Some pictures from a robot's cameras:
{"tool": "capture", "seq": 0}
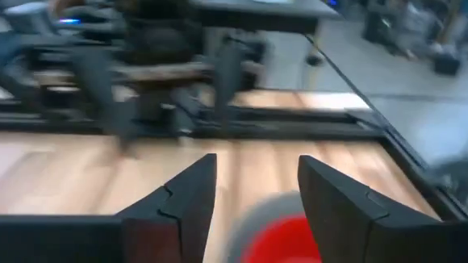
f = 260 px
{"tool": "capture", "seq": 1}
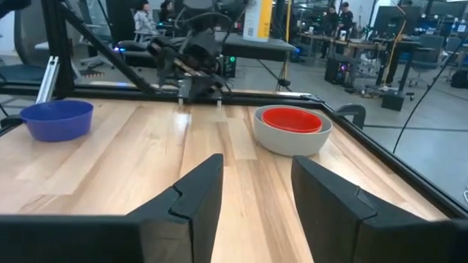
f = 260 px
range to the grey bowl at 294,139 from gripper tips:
38 cm
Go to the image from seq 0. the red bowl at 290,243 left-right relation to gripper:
right
